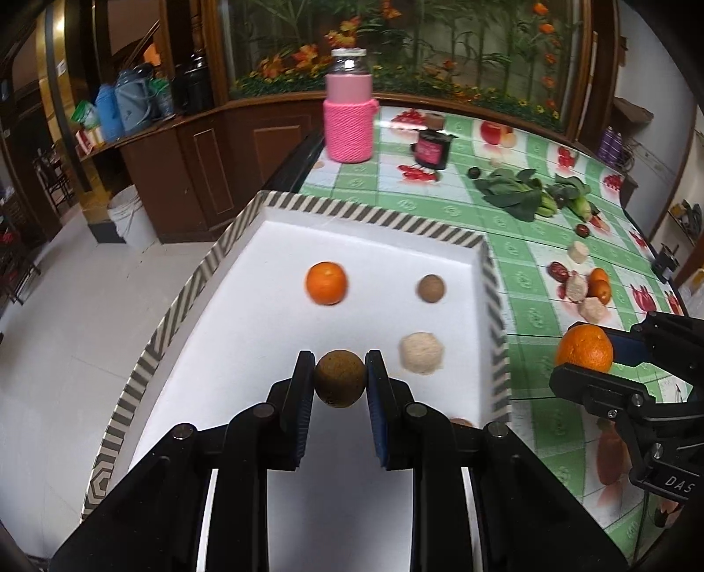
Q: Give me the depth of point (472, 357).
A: Roughly 18.0 cm.
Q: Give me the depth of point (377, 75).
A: Roughly 92.5 cm.
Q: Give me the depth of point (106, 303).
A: Roughly 113.2 cm.
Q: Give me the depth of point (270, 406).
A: Roughly 7.9 cm.
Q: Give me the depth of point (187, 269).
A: Roughly 129.2 cm.
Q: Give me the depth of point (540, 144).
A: Roughly 40.8 cm.
